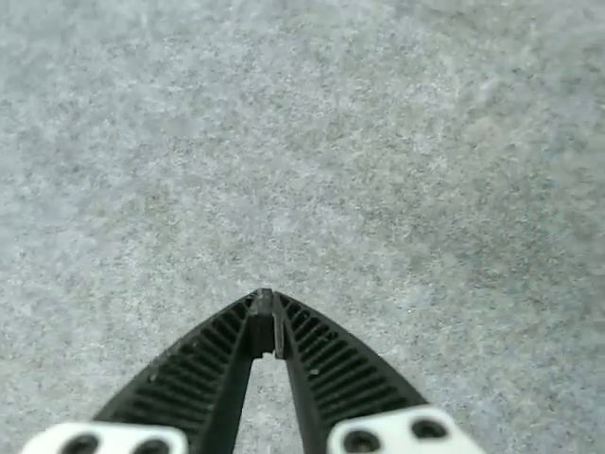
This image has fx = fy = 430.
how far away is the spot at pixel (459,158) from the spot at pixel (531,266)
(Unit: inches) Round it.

Looks like 2 in.

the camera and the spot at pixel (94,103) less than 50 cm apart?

yes

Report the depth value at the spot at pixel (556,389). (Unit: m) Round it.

Roughly 0.20 m from the viewpoint.

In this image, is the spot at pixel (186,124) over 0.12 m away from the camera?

yes

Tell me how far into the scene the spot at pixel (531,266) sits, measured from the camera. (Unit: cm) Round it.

20 cm, roughly.

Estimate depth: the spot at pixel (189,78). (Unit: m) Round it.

Looks like 0.21 m.

